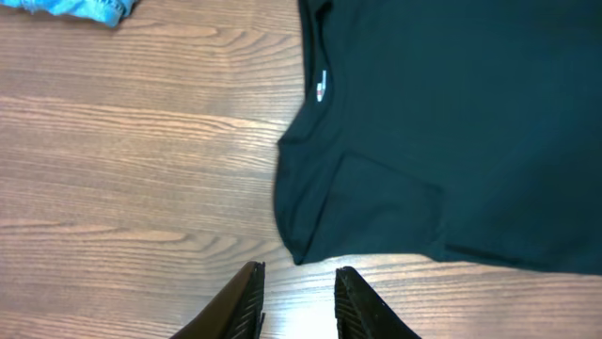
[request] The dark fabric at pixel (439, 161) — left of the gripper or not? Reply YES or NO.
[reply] NO
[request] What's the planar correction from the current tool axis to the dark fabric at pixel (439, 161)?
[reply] 18.9 centimeters to the right; 10.2 centimeters down
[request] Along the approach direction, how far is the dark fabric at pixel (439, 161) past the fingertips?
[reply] 31.3 centimeters
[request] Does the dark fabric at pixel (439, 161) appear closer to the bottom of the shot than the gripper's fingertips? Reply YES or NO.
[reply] NO
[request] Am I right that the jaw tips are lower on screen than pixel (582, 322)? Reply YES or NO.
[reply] NO
